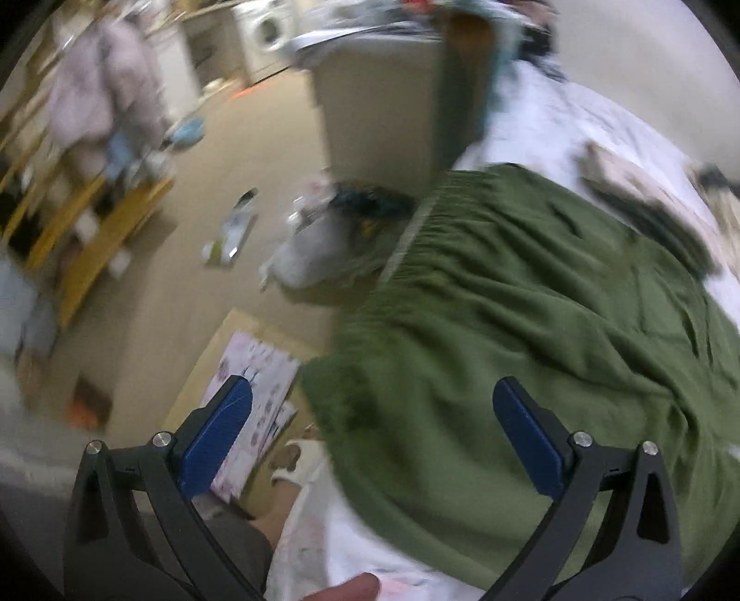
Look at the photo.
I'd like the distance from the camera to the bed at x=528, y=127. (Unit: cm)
34.3 centimeters.
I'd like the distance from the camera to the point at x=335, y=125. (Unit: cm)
64.9 centimeters.
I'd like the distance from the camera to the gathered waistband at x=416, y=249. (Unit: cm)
24.6 centimeters.
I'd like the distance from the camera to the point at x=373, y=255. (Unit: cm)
73.0 centimeters.
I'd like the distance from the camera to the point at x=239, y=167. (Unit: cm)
109.3 centimeters.
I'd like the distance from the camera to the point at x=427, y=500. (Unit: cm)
12.5 centimeters.
